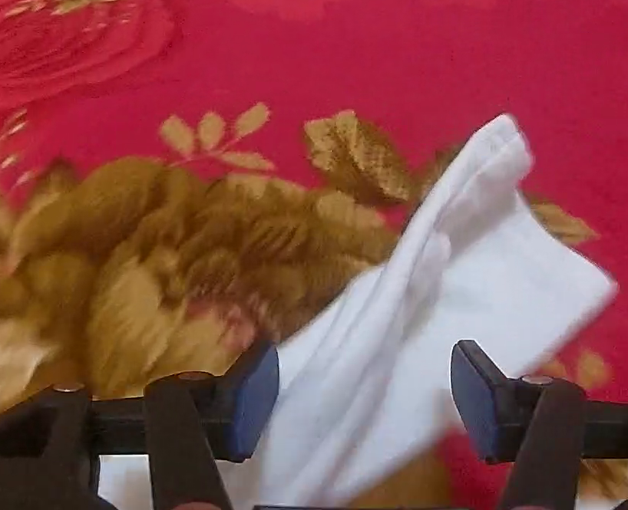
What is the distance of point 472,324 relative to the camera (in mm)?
192

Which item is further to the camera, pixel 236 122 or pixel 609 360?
pixel 236 122

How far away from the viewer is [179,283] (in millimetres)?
218

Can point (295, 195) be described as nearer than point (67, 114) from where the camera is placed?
Yes

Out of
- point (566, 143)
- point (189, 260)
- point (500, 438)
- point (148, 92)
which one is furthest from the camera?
point (148, 92)

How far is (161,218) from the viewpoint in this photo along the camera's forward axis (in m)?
0.238

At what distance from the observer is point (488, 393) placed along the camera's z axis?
10.2 cm

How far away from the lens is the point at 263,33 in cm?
32.7

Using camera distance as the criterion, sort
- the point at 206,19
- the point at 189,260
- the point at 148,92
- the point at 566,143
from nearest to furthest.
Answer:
the point at 189,260, the point at 566,143, the point at 148,92, the point at 206,19

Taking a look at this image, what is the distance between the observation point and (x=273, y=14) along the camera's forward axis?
1.114ft

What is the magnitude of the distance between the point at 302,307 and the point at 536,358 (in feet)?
0.281

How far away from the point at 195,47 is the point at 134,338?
0.631 feet

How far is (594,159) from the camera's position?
0.836ft

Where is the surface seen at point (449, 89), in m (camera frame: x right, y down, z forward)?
(0.071, -0.088, 0.288)

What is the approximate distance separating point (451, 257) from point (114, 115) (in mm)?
189

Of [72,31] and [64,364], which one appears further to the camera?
[72,31]

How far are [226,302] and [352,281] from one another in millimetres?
48

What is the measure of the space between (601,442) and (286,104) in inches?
9.26

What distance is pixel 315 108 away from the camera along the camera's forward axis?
0.919 feet

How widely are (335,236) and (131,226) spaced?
0.285ft

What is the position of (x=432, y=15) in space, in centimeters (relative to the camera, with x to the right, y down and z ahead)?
(7.4, -15.2, 33.7)

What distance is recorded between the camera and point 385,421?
173 millimetres

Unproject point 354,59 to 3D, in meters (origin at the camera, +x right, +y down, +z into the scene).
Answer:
(0.021, -0.109, 0.306)
